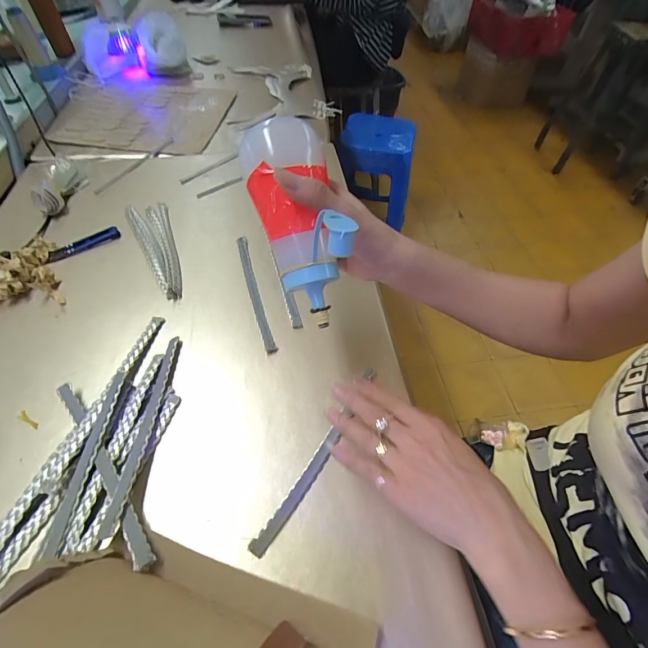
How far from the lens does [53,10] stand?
0.74m

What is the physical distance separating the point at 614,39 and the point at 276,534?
247.8 centimetres

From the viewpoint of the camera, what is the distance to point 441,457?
258 millimetres

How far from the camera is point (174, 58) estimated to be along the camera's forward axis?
801 mm

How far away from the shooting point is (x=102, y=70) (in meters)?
0.80

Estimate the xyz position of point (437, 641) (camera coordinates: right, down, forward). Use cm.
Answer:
(8.0, 22.2, 24.9)

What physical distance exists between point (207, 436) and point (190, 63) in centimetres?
91.3

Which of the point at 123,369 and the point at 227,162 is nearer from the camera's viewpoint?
the point at 123,369

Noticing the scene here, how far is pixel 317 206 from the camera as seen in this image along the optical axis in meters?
0.26

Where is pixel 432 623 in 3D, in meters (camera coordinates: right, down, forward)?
(0.078, 0.214, 0.254)

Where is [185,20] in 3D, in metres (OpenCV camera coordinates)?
(-0.452, -0.988, 1.158)

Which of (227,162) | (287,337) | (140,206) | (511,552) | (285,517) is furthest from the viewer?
(227,162)

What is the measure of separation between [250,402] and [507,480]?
26.1 cm

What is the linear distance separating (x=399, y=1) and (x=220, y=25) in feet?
1.99

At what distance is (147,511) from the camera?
29.7 cm

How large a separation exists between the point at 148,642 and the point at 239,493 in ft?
0.38

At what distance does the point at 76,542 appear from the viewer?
0.902ft

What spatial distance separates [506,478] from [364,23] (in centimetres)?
145.4

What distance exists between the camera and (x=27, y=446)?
32.3 cm

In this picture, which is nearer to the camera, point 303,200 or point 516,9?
point 303,200

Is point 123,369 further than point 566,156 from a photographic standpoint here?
No

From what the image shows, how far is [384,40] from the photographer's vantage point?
4.104 feet

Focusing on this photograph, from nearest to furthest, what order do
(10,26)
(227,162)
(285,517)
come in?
(285,517) → (227,162) → (10,26)
